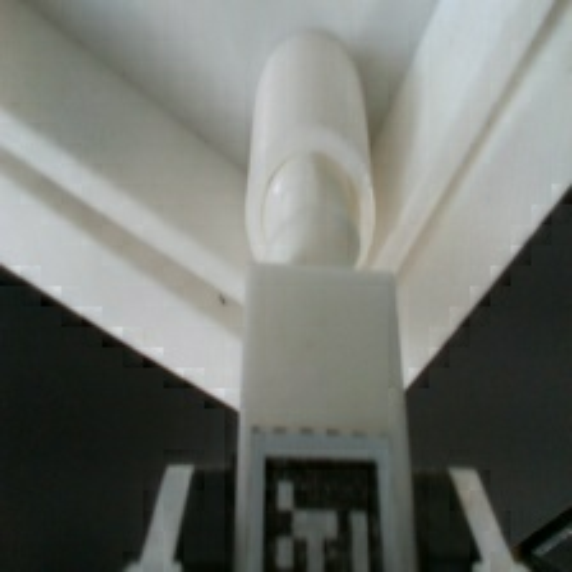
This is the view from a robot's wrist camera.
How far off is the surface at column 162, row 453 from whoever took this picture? 0.207 meters from the camera.
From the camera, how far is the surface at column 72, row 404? That's 0.191 meters.
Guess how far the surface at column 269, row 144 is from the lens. About 0.089 meters.
